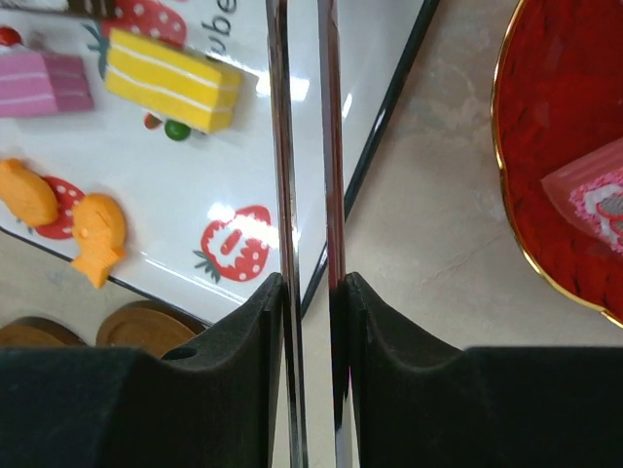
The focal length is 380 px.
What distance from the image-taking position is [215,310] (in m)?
0.269

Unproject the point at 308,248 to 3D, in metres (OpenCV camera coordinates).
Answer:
(-0.006, 0.006, 0.240)

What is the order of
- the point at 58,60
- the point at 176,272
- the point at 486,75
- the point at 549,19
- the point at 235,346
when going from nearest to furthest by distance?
the point at 235,346 → the point at 549,19 → the point at 486,75 → the point at 58,60 → the point at 176,272

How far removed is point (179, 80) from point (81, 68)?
0.274 ft

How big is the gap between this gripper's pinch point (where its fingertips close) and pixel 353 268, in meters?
0.101

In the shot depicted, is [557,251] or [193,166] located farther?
[193,166]

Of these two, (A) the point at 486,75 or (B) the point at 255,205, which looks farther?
(B) the point at 255,205

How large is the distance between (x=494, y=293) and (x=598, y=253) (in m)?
0.058

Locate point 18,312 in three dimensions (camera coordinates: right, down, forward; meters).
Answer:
(-0.262, 0.064, 0.329)

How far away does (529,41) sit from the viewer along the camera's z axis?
167 mm

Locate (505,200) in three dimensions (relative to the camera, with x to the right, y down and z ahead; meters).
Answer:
(0.087, -0.018, 0.177)

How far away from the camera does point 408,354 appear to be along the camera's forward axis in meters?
0.072

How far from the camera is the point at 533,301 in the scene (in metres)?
0.230

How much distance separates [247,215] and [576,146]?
18.7cm

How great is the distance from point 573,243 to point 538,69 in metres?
0.092

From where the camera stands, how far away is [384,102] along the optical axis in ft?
0.628

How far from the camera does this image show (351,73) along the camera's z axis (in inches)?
7.89

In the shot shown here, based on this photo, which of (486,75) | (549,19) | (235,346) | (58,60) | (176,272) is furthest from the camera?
(176,272)

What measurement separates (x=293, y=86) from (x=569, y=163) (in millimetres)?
150

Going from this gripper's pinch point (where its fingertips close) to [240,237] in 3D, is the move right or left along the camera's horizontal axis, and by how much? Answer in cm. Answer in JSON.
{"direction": "left", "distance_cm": 4.9}

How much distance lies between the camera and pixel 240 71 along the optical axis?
0.214 metres

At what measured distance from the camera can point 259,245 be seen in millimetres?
251

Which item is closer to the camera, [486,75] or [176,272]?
[486,75]

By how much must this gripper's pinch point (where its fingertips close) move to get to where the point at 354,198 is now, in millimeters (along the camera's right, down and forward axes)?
(22, -38, 64)

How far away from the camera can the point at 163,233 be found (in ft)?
0.866

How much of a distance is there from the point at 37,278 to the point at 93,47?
194mm

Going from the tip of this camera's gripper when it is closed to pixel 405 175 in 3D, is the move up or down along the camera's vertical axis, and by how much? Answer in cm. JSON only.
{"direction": "up", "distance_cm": 5.2}
